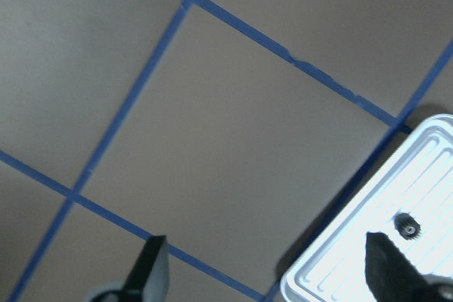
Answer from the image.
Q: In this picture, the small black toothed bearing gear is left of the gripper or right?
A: Right
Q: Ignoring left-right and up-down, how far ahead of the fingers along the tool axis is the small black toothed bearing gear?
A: 20.1 cm
